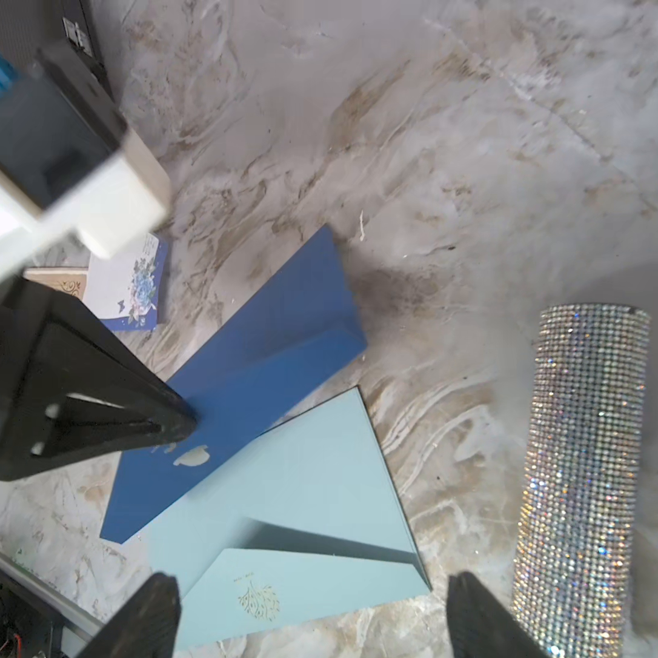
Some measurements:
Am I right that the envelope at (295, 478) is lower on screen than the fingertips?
No.
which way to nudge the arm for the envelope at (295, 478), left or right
Left.
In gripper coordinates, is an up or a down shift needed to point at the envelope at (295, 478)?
Down.
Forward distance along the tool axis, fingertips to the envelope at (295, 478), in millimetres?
Around 143 mm.
